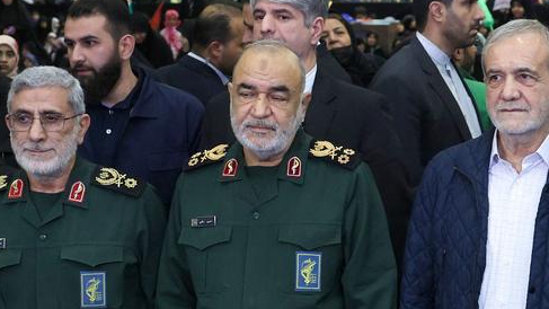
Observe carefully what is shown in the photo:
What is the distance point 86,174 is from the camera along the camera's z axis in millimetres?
3915

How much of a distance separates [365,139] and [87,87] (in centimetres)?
129

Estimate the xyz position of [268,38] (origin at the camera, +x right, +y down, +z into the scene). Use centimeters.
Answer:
(-2, -47, 430)

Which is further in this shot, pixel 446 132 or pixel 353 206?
pixel 446 132

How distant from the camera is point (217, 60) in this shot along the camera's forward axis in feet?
23.7

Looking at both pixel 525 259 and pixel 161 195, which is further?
pixel 161 195

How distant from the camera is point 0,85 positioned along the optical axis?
5.26m

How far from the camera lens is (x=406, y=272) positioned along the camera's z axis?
3.72 m

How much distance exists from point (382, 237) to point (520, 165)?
0.54 meters

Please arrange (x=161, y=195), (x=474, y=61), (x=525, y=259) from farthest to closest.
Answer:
1. (x=474, y=61)
2. (x=161, y=195)
3. (x=525, y=259)

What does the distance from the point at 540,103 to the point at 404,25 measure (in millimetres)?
11113

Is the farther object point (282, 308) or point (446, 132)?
point (446, 132)

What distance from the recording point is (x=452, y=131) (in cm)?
481

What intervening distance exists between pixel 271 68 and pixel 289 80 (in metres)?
0.08

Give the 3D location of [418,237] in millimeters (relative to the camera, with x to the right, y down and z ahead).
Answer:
(506, 290, 3696)

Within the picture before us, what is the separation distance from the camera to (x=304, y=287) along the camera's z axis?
11.7 ft

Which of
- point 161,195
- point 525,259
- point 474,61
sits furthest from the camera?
point 474,61

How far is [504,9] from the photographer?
1586 cm

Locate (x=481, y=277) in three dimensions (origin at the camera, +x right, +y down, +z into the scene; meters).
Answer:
(0.70, 0.42, 3.54)

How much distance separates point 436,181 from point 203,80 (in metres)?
3.35

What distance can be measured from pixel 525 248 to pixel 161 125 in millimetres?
1805

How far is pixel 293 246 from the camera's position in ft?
11.8

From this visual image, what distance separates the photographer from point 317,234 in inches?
141
